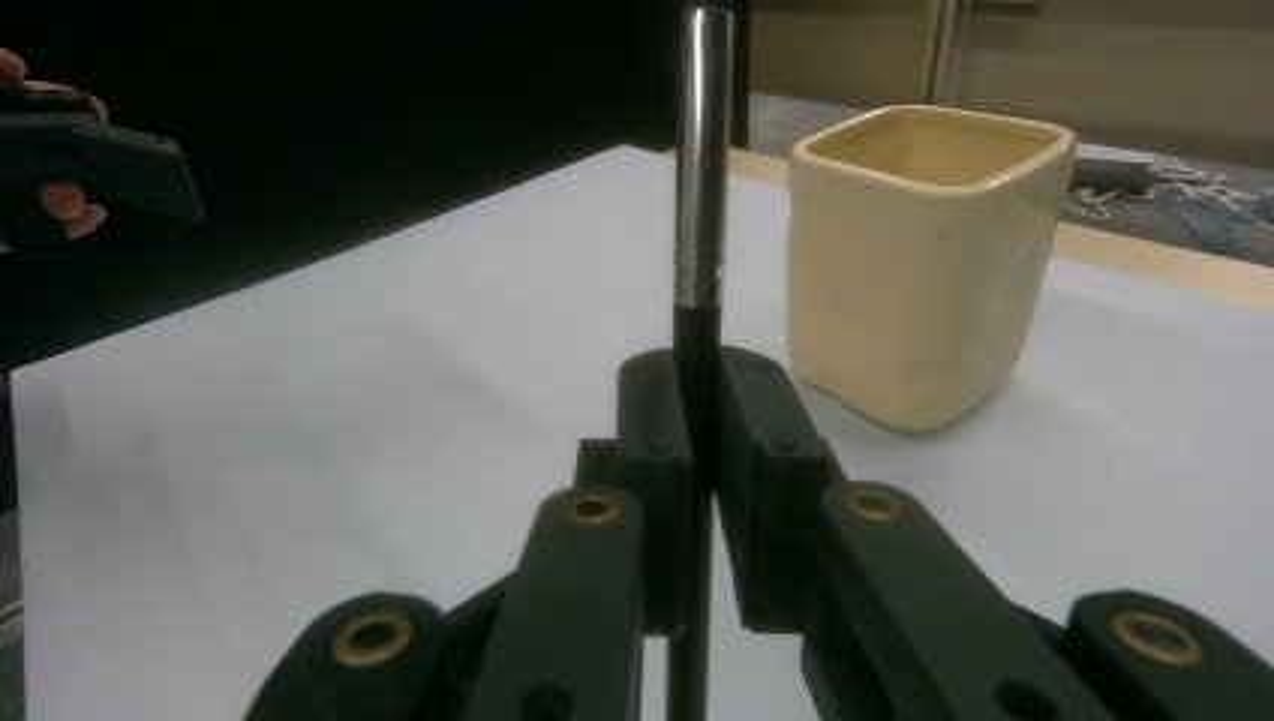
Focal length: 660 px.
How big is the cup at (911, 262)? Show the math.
Real size ≈ 13.5 cm
Edges: (879, 422), (942, 110)
Apparent size = sqrt((942 - 879)^2 + (422 - 110)^2) = 318 px
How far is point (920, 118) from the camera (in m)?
0.280
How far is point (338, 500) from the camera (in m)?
0.279
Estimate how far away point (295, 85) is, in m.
0.674
